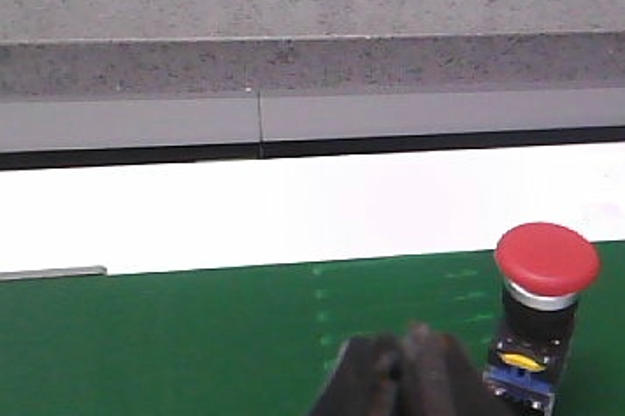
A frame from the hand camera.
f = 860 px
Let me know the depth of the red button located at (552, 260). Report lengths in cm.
31.2cm
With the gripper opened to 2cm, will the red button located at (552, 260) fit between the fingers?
no
